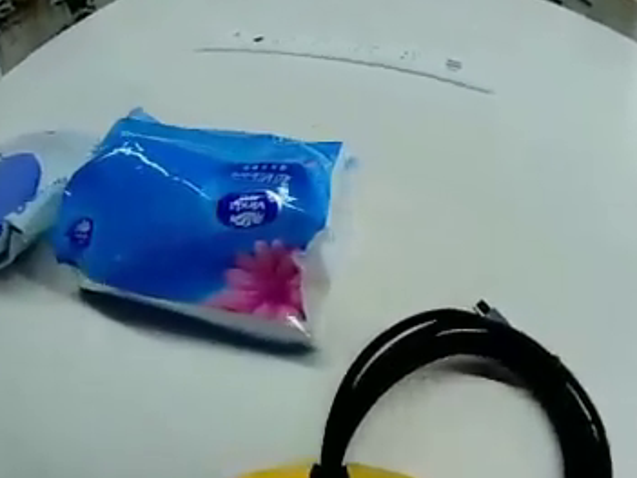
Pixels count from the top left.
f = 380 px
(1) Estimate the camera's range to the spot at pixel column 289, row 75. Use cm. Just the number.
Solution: 31.0
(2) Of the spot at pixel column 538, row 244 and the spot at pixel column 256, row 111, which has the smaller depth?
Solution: spot at pixel column 538, row 244
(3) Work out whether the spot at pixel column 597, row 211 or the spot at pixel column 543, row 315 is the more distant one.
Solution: spot at pixel column 597, row 211
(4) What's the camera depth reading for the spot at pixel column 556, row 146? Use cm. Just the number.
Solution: 25.3
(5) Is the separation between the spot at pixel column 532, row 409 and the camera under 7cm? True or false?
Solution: false
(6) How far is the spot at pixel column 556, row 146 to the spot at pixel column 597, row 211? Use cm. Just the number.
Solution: 6.9
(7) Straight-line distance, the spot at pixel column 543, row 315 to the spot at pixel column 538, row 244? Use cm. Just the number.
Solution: 4.6
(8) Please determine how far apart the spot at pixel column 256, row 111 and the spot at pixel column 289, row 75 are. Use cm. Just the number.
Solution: 6.3
